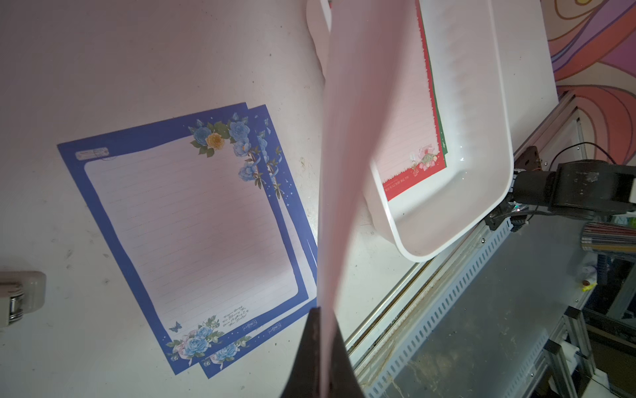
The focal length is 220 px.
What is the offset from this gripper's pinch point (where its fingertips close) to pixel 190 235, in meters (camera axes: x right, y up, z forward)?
(-0.141, 0.010, 0.146)

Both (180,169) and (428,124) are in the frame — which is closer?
(180,169)

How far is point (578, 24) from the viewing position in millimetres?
473

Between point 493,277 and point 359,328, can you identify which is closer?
point 359,328

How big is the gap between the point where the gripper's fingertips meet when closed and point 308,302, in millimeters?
230

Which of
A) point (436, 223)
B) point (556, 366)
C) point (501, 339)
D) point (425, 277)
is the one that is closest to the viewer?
point (436, 223)

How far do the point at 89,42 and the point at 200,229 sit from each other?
0.607ft

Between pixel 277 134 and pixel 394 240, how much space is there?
7.23 inches

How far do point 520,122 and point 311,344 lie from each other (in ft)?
1.971

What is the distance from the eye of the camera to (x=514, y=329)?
1.701 feet

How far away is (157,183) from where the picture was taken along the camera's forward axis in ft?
0.741

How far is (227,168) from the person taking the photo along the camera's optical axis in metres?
0.250

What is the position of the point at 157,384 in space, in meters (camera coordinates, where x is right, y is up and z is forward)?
(-0.179, -0.195, 0.244)

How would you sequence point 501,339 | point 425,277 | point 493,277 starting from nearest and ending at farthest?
1. point 425,277
2. point 493,277
3. point 501,339

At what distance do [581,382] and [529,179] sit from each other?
2.278ft

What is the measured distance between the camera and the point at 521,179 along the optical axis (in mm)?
427

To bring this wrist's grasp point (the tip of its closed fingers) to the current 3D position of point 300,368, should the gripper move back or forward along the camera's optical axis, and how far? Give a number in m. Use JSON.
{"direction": "back", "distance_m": 0.032}

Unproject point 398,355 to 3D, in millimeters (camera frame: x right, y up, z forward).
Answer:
(136, -255, 379)

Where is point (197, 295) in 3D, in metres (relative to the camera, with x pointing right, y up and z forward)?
(-0.138, -0.106, 0.250)

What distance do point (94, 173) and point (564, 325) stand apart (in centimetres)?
105.5

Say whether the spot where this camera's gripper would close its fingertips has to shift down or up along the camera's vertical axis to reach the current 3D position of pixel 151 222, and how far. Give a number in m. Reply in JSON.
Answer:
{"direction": "up", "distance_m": 0.025}

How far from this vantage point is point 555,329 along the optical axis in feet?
1.984

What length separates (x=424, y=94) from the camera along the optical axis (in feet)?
1.129

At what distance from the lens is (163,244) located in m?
0.233

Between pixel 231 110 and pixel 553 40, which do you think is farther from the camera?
pixel 553 40

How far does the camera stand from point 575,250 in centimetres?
60.5

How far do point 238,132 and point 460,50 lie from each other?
0.341m
